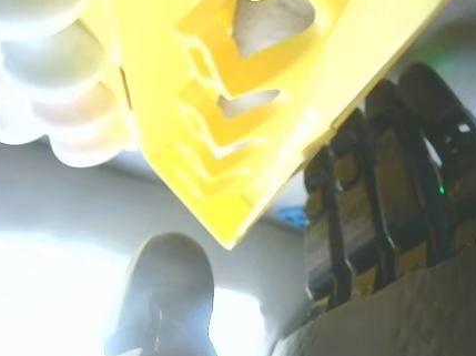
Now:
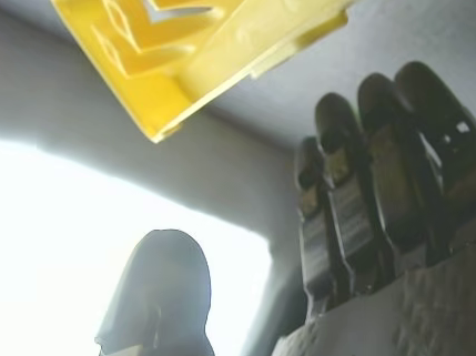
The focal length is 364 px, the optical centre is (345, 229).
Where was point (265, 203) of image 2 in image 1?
[255, 267]
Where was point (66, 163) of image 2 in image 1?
[76, 254]
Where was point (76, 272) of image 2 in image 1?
[87, 351]
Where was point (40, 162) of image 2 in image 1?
[54, 256]
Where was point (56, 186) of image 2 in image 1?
[68, 275]
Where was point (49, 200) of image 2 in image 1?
[62, 288]
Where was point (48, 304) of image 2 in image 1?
out of view
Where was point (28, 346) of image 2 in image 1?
out of view
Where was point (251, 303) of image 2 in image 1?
out of view
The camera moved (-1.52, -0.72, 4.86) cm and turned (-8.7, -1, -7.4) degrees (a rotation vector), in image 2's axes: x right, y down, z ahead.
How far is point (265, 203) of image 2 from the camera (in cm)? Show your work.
In image 1: (255, 267)
Lens distortion: small
With the camera's turn undone = (255, 267) rotated by (8.7, 1, 7.4) degrees = (261, 200)
Parallax in x = 261 − 265 = -4 px, too small to triangulate
Depth ≈ 37.5 cm
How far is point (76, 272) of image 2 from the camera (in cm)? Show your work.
In image 1: (87, 351)
Lens distortion: small
With the camera's turn undone = (87, 351) rotated by (8.7, 1, 7.4) degrees = (95, 259)
Parallax in x = 95 − 76 = 19 px
Pixels from centre = 95 − 345 = -250 px
Depth = (focal length × move right − pixels from centre × move ahead) ÷ parallax = (364 × (-1.52) − (-250) × 4.86) ÷ 19 = (-553.28 − (-1215)) ÷ 19 = 661.72 ÷ 19 = 34.8 cm
